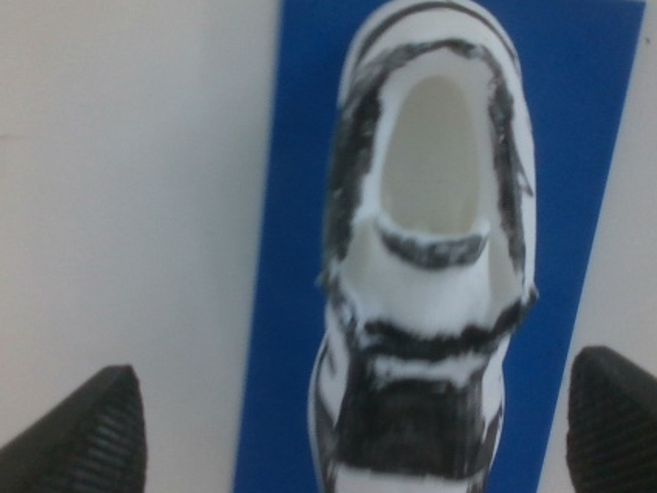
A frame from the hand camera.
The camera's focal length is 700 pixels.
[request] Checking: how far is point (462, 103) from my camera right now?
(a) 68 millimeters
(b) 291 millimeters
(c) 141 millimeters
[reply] c
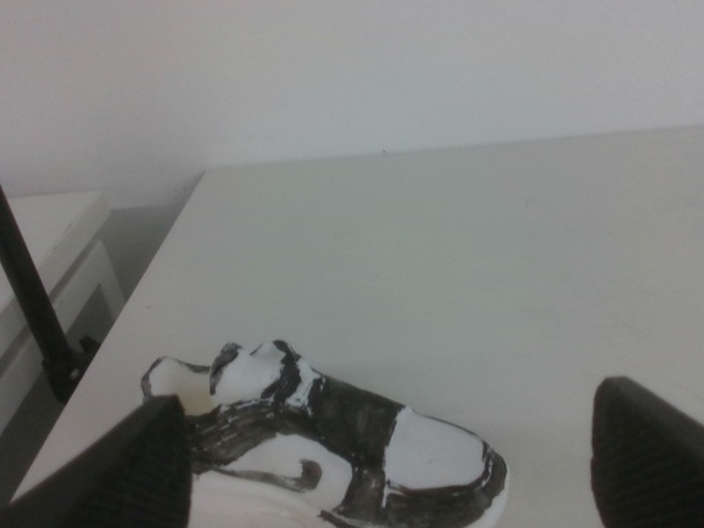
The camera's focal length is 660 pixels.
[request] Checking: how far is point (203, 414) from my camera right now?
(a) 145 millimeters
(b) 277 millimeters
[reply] b
